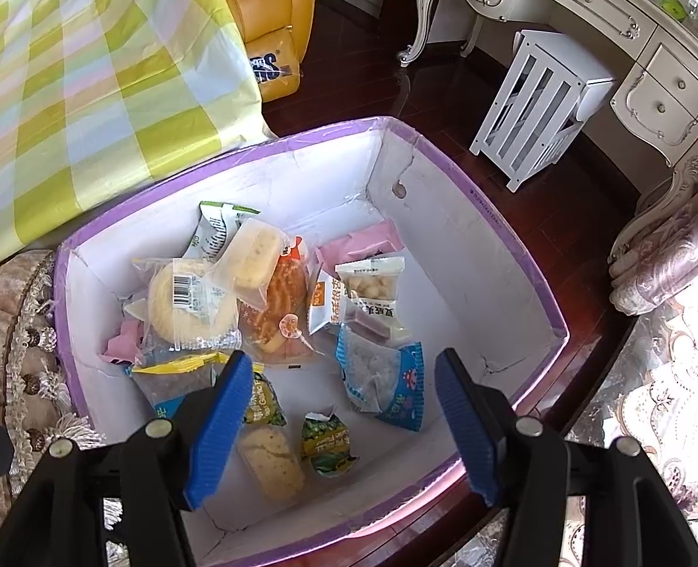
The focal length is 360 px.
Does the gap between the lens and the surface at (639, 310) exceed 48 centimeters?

Yes

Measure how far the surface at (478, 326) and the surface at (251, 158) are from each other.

24.8 centimeters

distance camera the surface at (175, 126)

22.5 centimeters

